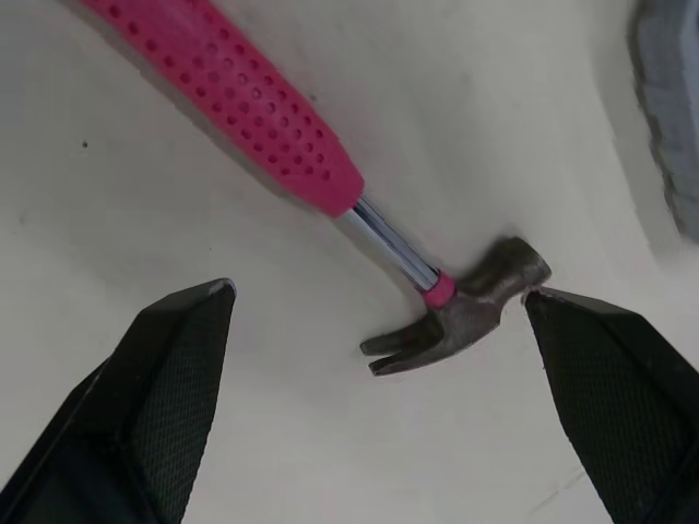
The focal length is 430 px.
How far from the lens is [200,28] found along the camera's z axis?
0.095 meters

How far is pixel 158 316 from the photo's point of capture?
72 mm

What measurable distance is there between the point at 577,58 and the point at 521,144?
0.029 meters

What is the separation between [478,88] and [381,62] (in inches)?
1.22

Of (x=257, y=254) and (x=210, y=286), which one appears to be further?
(x=257, y=254)

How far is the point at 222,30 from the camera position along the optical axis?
97mm

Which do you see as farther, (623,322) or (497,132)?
(497,132)

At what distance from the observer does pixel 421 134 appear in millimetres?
128

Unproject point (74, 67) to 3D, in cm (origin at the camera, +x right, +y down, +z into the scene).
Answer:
(-6.5, -4.7, 10.0)

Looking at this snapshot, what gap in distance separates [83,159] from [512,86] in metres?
0.122

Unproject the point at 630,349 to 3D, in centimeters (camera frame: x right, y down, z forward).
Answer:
(4.4, 1.3, 6.7)

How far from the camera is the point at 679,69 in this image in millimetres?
128

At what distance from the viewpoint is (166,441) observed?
64mm

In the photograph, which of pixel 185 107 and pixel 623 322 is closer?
pixel 623 322

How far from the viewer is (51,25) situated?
0.095 meters

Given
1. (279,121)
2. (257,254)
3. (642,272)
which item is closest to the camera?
(279,121)

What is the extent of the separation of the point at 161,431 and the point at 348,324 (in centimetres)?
9.6

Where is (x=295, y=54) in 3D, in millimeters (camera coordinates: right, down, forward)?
(-15, -56, 112)

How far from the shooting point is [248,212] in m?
0.127

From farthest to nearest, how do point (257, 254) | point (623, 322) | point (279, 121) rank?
point (257, 254)
point (279, 121)
point (623, 322)

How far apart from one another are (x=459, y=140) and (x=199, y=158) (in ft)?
0.252

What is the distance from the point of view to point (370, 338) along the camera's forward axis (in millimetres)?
160

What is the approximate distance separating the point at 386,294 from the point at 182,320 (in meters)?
0.090
